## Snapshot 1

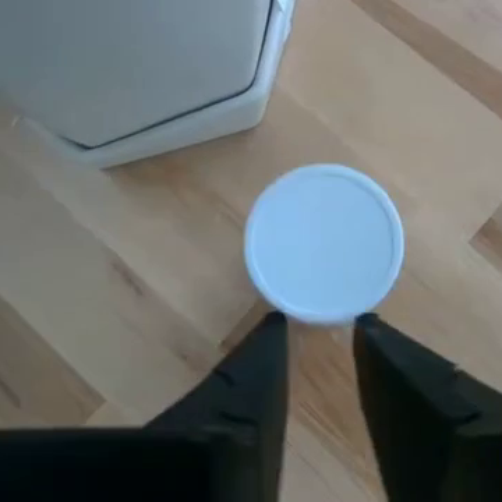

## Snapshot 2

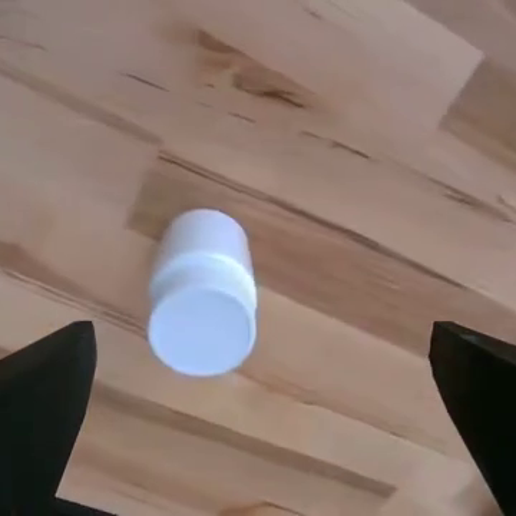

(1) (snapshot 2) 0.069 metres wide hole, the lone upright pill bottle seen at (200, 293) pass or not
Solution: yep
